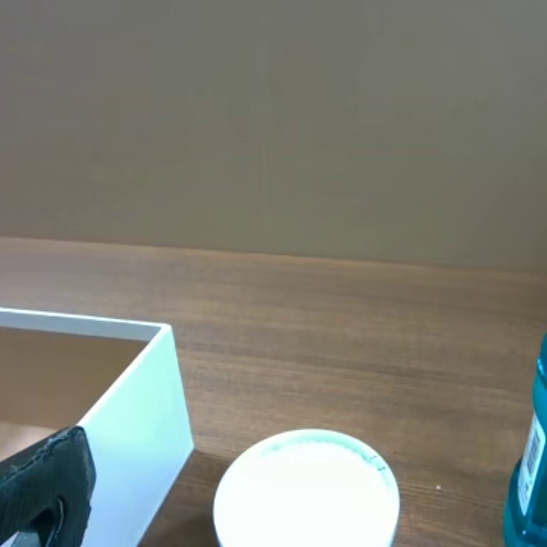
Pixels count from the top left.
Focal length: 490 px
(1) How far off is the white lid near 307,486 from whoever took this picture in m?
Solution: about 0.221 m
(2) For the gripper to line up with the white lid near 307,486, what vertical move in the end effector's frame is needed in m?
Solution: down: 0.109 m
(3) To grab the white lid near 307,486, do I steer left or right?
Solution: left
